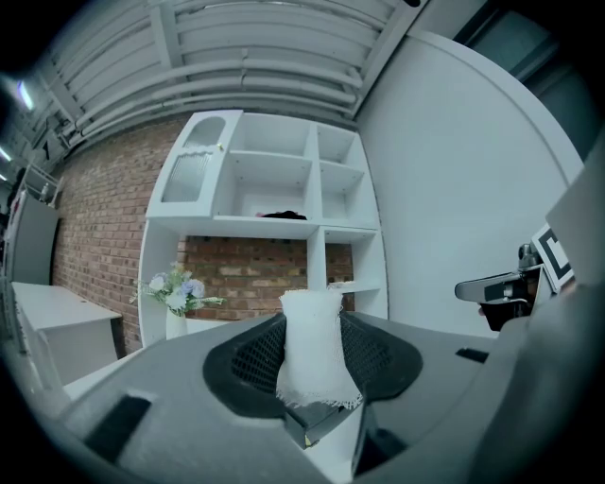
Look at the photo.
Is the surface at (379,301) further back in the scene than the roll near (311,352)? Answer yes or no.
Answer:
Yes.
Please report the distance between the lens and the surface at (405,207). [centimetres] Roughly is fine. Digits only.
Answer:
78
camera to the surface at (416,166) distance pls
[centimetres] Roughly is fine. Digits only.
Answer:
67
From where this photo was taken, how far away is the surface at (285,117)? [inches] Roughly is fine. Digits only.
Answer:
25
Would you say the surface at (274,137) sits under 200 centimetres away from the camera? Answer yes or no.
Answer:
Yes.
